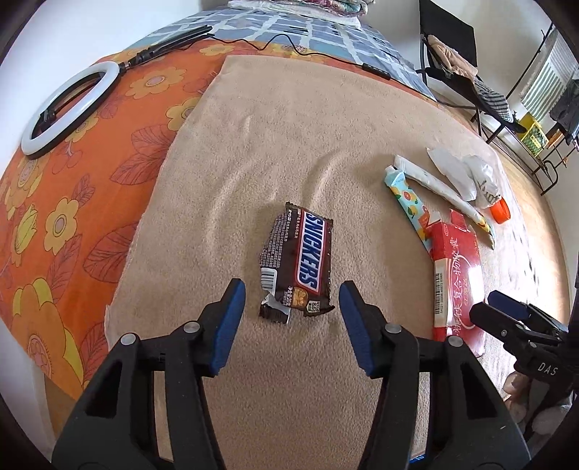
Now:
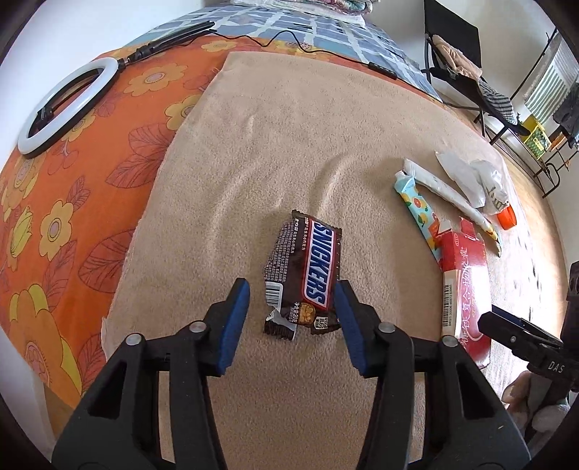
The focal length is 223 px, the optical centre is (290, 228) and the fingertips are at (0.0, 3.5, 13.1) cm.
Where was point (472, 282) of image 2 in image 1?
[463, 271]
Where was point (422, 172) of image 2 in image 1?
[412, 167]
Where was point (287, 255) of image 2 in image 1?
[280, 243]
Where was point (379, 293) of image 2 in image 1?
[370, 280]
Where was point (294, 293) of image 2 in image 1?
[287, 278]
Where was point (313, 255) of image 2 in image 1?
[305, 243]
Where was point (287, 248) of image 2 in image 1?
[281, 237]
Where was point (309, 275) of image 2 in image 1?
[302, 262]
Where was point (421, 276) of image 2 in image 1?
[411, 267]
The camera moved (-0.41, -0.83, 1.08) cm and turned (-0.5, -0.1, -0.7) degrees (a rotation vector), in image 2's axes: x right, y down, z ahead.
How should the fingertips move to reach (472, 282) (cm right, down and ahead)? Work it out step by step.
Match in image 1: (463, 271)
Lens distortion: too large to triangulate
Depth ≈ 14.6 cm
Right of the camera ≈ 16.3 cm
Down from the camera ≈ 4.9 cm
From the fingertips = (right, down, depth) - fingertips = (16.3, 4.9, 14.6) - (0.0, 3.5, 13.1) = (16.3, 1.4, 1.5) cm
Is that point where the fingertips would close? no
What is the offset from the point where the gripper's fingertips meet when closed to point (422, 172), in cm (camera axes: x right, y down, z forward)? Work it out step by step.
Match in image 1: (412, 167)
Lens distortion: too large to triangulate
Depth ≈ 19.8 cm
Right of the camera ≈ 13.7 cm
Down from the camera ≈ -5.8 cm
From the fingertips = (right, down, depth) - fingertips = (13.7, -5.8, 19.8) - (0.0, 3.5, 13.1) = (13.7, -9.3, 6.7) cm
Is that point where the fingertips would close? no
